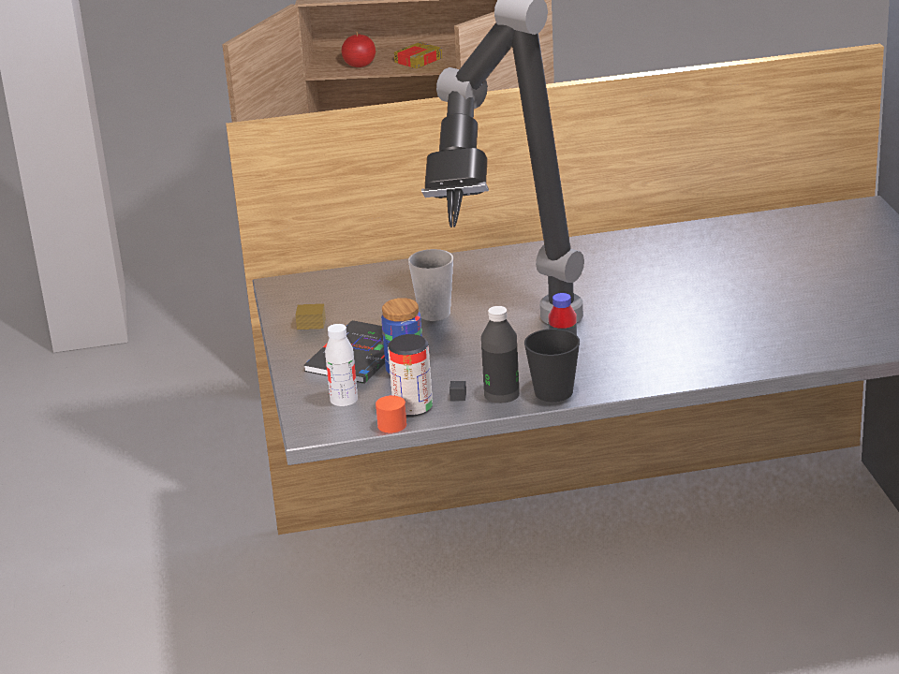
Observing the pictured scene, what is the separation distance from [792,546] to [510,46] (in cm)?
130.6

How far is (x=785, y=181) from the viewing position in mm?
3609

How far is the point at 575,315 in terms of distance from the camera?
119.48 inches

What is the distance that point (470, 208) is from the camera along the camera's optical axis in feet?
11.51

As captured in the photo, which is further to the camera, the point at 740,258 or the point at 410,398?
the point at 740,258

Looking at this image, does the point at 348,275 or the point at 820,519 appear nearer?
the point at 348,275

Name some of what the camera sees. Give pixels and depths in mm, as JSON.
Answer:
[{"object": "block", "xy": [458, 390], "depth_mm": 2959}, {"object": "can", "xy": [411, 373], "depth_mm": 2893}]

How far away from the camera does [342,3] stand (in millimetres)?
4057

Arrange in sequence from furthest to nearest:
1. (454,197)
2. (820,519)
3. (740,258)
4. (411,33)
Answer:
(411,33) > (820,519) > (740,258) > (454,197)

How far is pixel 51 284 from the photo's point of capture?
14.637 ft

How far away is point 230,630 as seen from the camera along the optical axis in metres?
3.50

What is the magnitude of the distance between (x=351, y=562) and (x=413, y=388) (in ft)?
2.86

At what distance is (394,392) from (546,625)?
0.76 meters

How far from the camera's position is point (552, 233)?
3092mm

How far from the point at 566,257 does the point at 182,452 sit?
52.64 inches

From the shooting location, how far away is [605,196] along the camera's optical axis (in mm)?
3551

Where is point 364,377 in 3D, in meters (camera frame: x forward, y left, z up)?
(3.036, 0.144, -0.069)

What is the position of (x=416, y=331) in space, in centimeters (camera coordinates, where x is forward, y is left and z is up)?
(301.1, 5.6, 0.9)
